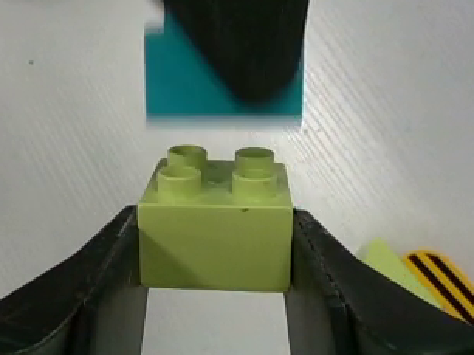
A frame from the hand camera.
check: width of the lime lego < 0.013 metres?
1: Yes
2: No
=> 2: No
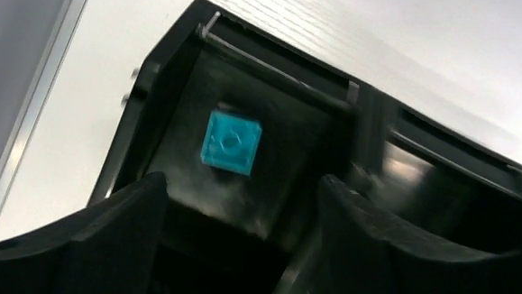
check: width of the teal brick < 0.017 metres?
1: No
2: Yes
=> 1: No
